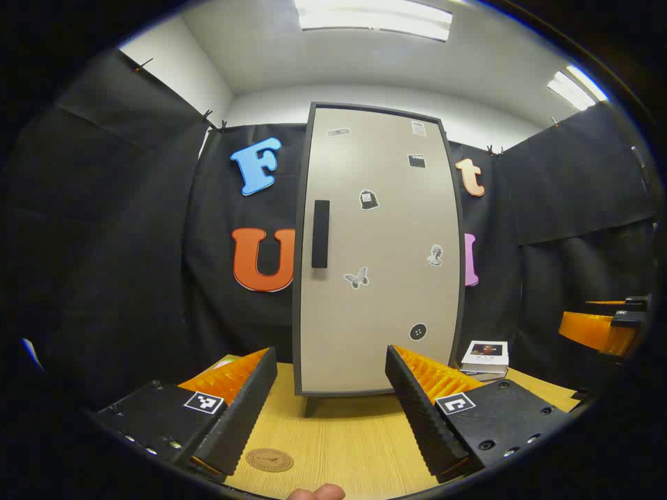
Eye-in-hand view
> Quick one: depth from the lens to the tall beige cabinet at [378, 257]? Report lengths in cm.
43.4
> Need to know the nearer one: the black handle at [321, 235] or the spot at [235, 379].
spot at [235, 379]
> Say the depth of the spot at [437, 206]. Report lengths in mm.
451
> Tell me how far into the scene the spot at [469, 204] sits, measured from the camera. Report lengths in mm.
980
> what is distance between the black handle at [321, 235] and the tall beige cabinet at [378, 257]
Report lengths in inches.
4.8
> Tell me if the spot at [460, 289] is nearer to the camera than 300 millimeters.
no
